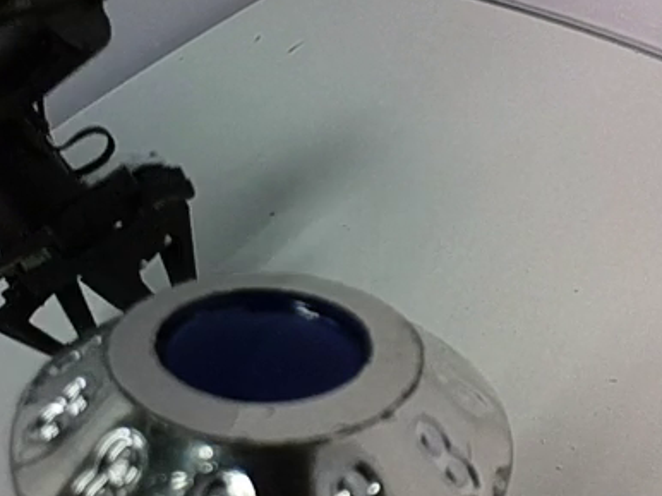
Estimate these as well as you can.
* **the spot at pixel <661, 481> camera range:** 271 mm
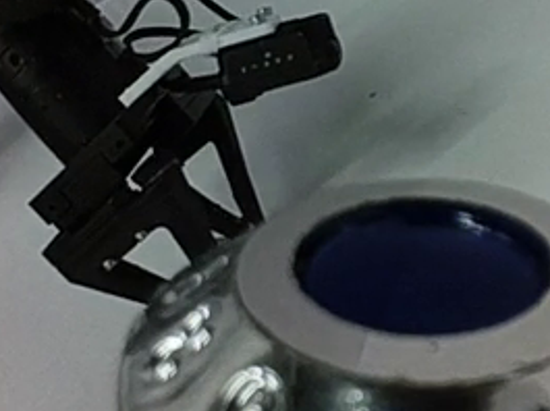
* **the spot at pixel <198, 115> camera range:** 306 mm
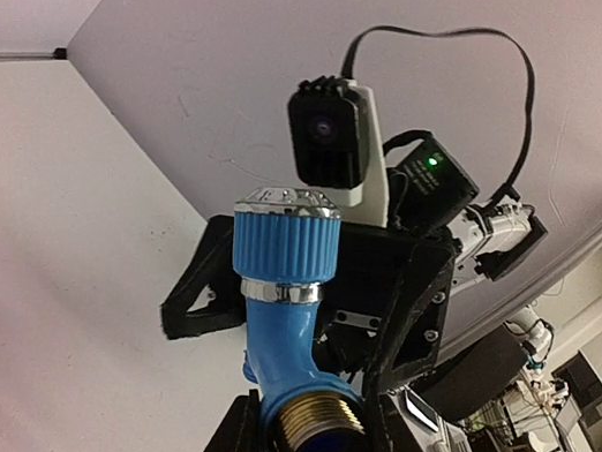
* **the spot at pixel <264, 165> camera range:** 734 mm
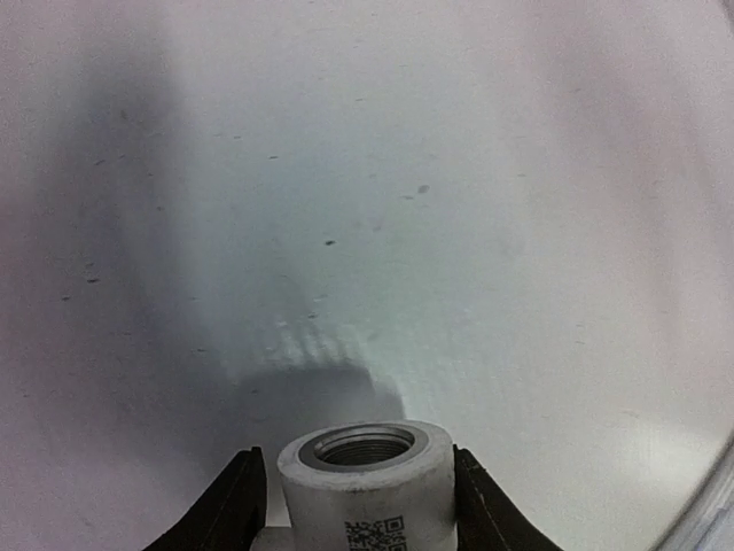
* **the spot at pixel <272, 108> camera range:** 102 mm
